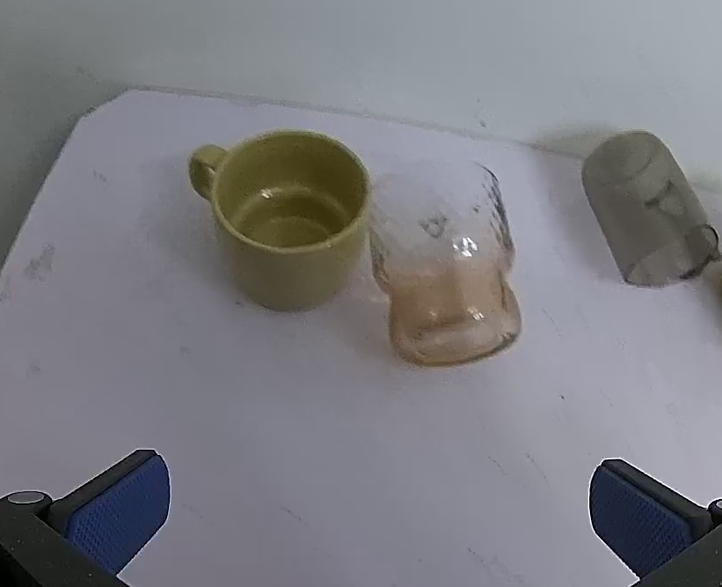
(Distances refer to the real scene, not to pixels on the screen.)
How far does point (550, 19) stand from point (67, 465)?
390mm

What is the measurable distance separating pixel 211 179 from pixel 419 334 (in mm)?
149

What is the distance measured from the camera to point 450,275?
35.6 cm

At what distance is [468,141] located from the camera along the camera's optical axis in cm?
46.3

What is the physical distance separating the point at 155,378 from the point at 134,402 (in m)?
0.02

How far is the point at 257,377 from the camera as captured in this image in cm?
35.6

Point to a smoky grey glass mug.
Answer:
[646, 211]

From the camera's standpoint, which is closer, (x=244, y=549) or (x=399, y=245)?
(x=244, y=549)

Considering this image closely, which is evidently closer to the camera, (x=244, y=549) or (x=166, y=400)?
(x=244, y=549)

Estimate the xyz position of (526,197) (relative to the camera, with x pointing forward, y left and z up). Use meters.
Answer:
(0.435, -0.112, 0.065)

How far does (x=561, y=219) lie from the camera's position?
0.43m

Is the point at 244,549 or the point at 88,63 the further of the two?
the point at 88,63

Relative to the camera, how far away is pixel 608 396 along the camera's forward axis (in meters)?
0.37

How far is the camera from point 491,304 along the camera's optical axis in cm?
35.2

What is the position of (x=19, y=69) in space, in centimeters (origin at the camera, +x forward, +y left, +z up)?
(45.7, 27.4, 17.9)

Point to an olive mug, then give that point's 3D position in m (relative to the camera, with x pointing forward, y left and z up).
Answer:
(288, 220), at (0.398, 0.044, 0.044)

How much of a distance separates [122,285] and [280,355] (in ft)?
0.35

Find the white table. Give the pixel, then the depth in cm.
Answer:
(310, 475), 33.1 cm

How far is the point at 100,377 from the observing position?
34.7 cm

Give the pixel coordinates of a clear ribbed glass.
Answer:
(451, 273)

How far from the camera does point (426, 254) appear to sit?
1.181 feet
